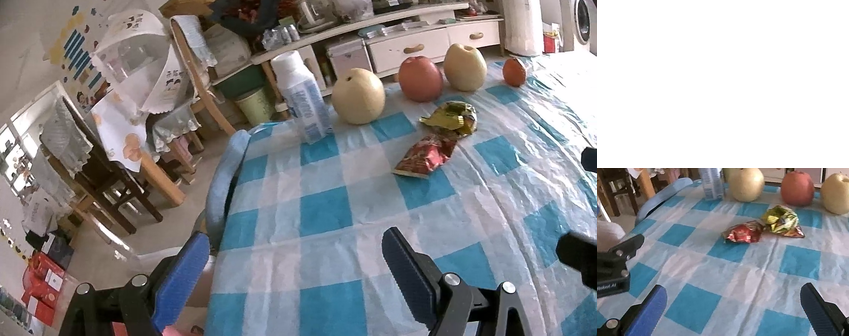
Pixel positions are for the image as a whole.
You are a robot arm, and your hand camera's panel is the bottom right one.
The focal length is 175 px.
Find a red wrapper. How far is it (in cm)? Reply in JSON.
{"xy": [742, 232], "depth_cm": 25.9}
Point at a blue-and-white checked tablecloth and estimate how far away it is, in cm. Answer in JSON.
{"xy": [762, 277], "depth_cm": 21.9}
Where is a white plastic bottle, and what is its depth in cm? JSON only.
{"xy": [710, 175], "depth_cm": 35.8}
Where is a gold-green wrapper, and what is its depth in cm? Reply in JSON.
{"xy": [780, 219], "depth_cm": 23.6}
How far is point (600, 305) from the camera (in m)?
0.197
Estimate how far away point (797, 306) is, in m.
0.181
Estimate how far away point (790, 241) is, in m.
0.264
